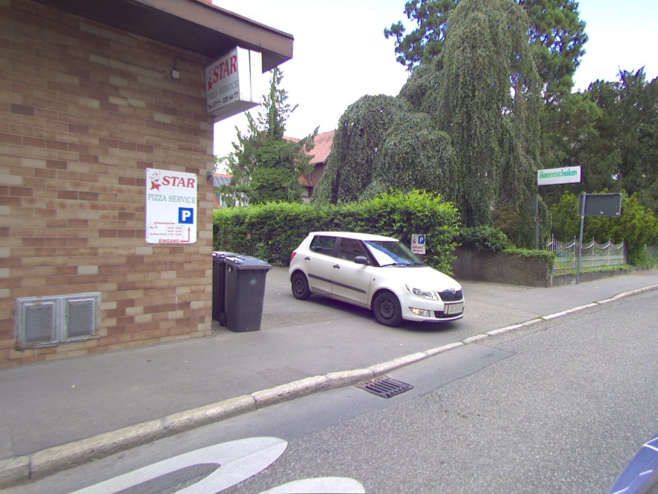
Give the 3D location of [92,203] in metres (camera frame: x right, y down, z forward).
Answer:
(-2.72, -0.48, 4.69)

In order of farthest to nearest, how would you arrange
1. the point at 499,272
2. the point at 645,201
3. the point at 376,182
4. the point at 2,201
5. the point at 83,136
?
the point at 645,201 → the point at 499,272 → the point at 376,182 → the point at 83,136 → the point at 2,201

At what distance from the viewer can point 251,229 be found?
696 inches

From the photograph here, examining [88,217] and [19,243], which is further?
[88,217]

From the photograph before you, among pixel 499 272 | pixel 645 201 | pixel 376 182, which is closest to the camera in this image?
pixel 376 182

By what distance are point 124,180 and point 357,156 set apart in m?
9.70

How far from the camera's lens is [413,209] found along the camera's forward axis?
10618mm

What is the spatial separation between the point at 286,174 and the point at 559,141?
2143 cm

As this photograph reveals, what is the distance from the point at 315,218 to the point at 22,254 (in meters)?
9.97

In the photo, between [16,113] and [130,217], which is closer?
[16,113]

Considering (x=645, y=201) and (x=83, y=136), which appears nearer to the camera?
(x=83, y=136)

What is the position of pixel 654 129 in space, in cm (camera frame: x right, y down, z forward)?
(2130, -737, 2664)

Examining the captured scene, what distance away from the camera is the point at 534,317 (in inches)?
325

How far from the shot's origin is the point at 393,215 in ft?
36.3

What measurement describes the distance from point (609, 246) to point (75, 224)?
78.4ft

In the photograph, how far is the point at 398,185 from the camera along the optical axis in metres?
12.3

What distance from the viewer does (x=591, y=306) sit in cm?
1007

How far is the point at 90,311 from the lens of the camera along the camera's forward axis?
4.73 meters

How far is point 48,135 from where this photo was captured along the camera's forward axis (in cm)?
437

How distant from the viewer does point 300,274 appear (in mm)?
8843

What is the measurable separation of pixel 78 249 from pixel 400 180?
9.41 m

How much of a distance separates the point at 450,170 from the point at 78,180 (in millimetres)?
10117

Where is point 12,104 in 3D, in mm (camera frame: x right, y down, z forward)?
(-3248, -1407, 4172)
